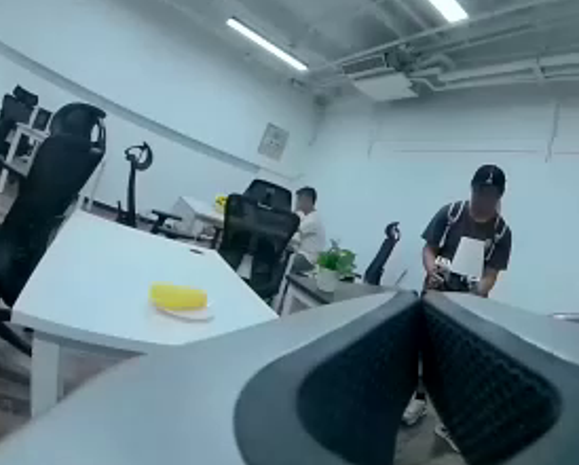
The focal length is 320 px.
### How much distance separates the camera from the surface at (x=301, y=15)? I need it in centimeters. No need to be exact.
381

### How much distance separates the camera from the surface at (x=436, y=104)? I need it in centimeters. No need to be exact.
341

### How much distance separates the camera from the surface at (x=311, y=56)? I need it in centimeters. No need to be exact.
434

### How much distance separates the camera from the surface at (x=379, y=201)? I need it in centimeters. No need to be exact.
393

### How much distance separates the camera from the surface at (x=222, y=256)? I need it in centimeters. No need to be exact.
244

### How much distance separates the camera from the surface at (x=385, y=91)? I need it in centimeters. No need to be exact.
378

